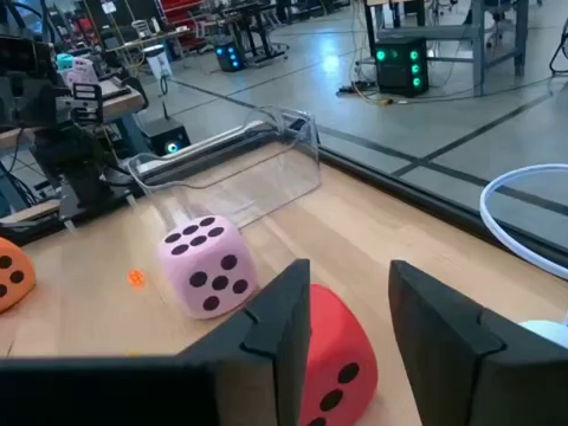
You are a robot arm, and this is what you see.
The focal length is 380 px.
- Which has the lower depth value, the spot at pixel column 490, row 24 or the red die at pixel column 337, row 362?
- The red die at pixel column 337, row 362
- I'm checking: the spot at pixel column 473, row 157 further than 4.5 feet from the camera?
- Yes
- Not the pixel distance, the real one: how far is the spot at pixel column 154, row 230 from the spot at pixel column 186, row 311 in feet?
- 0.7 feet
